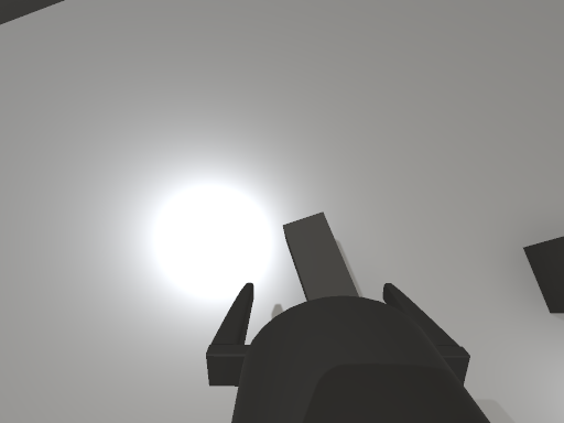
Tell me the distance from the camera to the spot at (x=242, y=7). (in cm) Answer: around 33.6 centimeters
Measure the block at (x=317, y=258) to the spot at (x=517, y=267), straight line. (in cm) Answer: around 16.2 centimeters
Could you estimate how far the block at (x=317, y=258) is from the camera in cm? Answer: around 16.4 centimeters
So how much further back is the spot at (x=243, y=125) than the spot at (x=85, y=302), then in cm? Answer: around 5.6 centimeters
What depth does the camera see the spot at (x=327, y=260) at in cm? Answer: around 16.3 centimeters
